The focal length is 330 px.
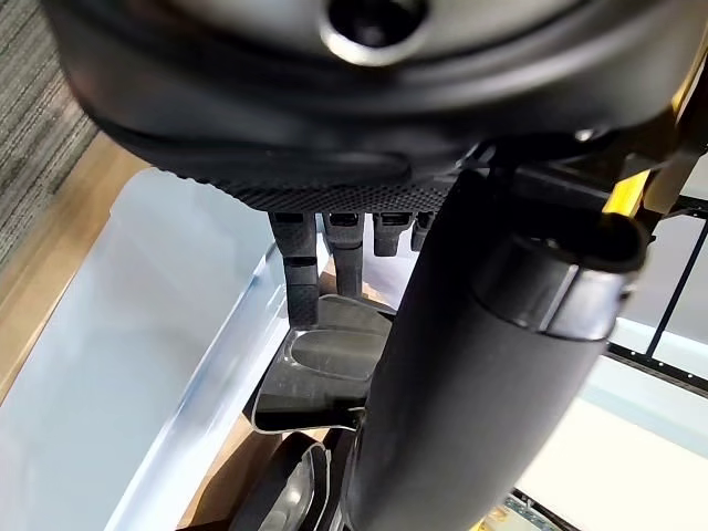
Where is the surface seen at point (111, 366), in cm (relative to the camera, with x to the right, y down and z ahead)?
(-19.5, 6.6, 25.1)

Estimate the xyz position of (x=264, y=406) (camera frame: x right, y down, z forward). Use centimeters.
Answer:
(-9.9, 12.0, 31.5)

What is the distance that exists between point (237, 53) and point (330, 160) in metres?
0.019

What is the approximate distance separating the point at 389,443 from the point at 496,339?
3.9 centimetres

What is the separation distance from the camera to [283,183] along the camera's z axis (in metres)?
0.064

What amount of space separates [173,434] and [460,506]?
17.7 centimetres

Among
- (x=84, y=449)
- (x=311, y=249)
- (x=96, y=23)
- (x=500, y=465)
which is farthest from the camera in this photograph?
(x=84, y=449)

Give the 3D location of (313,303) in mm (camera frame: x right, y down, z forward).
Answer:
(-30, 13, 177)

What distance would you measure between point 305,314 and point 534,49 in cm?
15.6

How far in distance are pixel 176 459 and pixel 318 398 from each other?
0.191m

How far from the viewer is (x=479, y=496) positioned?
7.5cm

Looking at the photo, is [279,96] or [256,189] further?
[256,189]

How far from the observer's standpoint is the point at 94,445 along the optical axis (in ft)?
0.740

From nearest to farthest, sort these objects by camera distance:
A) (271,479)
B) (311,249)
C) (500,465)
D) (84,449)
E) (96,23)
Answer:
(96,23)
(500,465)
(311,249)
(84,449)
(271,479)

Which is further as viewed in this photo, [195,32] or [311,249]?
[311,249]

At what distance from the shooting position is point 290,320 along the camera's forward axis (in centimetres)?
18.1

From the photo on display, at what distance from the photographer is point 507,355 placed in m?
0.056

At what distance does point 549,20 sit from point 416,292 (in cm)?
4.4

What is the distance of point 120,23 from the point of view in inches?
1.55

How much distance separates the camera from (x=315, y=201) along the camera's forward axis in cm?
8.7

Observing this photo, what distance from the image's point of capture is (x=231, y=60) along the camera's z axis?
4.2 cm

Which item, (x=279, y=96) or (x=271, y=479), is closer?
(x=279, y=96)

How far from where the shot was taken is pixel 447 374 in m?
0.062
